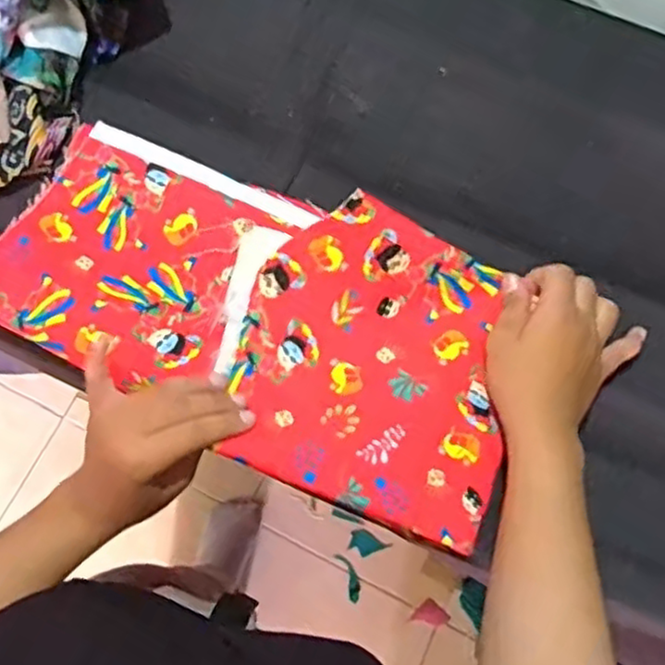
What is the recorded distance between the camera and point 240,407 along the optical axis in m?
0.442

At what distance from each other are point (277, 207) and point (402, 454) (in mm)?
201

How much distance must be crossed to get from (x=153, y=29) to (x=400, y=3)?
8.39 inches

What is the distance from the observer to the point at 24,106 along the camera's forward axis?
50.4 centimetres

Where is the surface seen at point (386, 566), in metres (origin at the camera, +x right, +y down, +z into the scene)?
(0.097, 0.439, 1.334)

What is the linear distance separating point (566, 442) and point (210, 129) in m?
0.366

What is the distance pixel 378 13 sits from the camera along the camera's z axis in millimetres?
601

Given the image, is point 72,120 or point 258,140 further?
point 258,140

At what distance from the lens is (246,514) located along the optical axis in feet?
4.317

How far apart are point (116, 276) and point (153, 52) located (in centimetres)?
23.6

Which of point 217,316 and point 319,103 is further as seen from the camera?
point 319,103

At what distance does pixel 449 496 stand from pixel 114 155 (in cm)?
33.3

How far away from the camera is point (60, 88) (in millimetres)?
511

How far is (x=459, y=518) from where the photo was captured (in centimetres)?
44.8

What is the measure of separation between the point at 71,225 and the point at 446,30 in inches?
13.79

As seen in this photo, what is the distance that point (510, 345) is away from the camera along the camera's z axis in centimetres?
47.1

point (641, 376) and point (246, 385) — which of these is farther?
point (641, 376)

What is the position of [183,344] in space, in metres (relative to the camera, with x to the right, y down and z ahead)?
(-0.101, 0.008, 0.465)

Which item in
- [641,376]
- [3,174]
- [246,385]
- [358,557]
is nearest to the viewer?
[246,385]

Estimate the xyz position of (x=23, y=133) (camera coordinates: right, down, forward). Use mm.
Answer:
(-232, -150, 505)

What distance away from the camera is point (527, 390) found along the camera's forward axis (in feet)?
1.515

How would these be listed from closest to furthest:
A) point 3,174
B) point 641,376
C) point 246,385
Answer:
point 246,385
point 3,174
point 641,376

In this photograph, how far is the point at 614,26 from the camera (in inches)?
22.84
